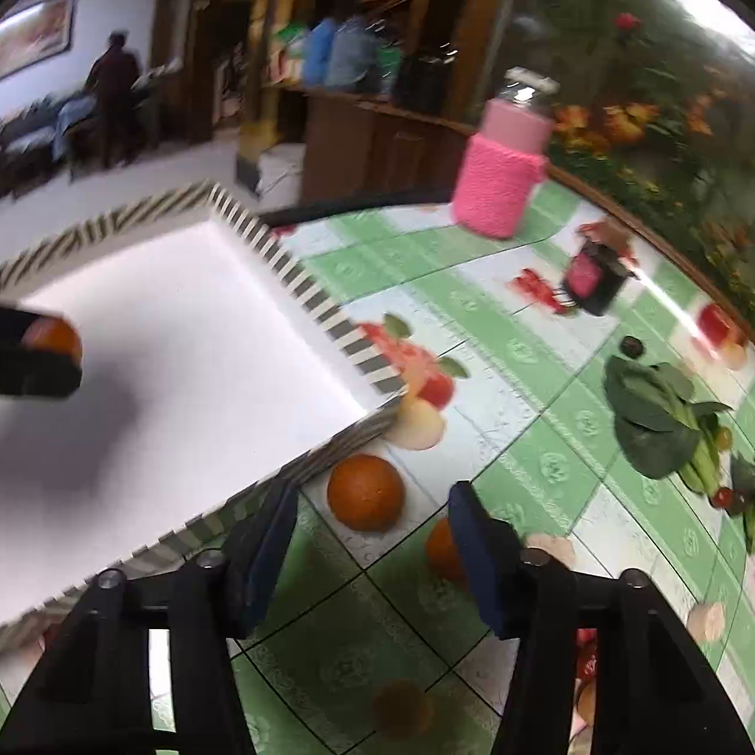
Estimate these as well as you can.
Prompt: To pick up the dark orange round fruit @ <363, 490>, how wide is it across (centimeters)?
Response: 3.1

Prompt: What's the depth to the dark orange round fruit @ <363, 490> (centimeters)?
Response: 13.6

